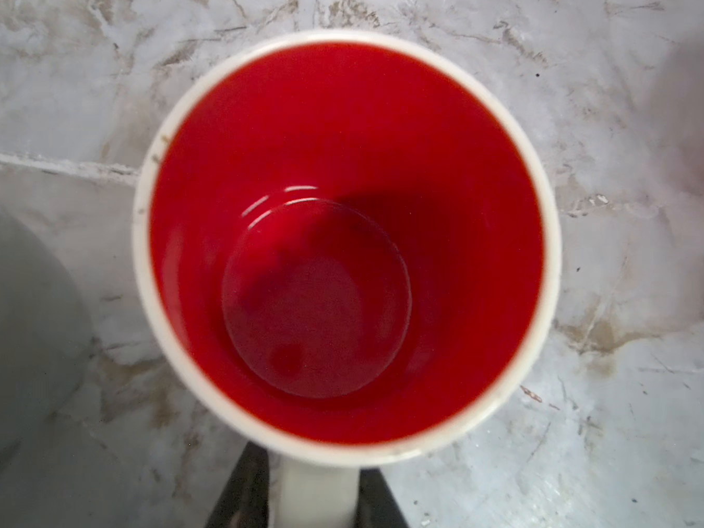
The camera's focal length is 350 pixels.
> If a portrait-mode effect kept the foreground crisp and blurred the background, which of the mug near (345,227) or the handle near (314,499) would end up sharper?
the handle
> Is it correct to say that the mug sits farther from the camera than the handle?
yes
